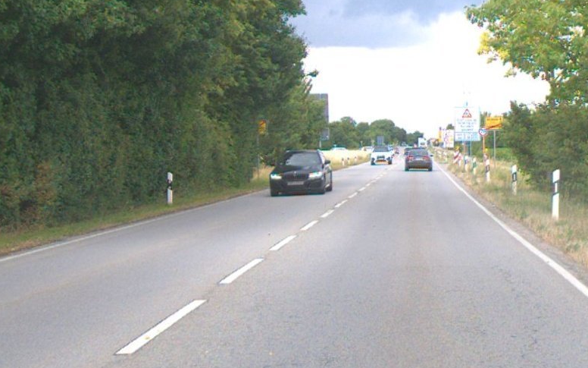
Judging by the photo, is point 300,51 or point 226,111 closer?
point 226,111

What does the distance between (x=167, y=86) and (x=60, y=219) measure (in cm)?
786

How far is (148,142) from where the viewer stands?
35.3m

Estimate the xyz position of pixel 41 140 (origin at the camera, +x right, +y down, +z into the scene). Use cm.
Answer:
(-526, -88, 2639)

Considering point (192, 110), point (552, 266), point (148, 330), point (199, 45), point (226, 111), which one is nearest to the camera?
point (148, 330)

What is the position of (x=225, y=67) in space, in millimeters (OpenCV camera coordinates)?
(-2140, -3503, 39019)

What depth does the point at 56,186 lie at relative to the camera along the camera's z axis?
25.8 metres

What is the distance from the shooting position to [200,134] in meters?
41.9

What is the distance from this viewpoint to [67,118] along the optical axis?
27.3m

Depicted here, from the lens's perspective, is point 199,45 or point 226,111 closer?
point 199,45

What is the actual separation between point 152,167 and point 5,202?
1046 cm

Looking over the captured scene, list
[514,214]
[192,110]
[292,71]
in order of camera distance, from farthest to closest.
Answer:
[292,71], [192,110], [514,214]

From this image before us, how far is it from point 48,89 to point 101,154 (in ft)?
10.8

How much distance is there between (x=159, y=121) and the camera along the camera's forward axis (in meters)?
35.2

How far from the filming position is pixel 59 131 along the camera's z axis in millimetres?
27162

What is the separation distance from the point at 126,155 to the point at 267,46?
17.3 meters

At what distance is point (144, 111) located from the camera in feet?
111

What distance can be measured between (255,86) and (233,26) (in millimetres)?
8700

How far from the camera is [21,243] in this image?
2176 centimetres

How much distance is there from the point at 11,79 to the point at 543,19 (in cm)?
1082

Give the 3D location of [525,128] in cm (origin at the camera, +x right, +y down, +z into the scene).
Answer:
(724, -164, 3777)

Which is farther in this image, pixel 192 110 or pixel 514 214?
pixel 192 110

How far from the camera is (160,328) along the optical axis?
34.8 ft
